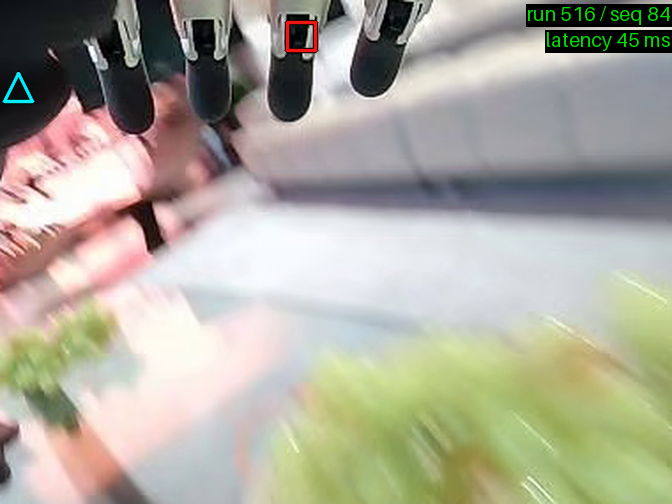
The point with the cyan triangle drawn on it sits 0.057m from the camera.
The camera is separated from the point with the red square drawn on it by 0.170m.
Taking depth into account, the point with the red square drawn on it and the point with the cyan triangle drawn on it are 0.124m apart.
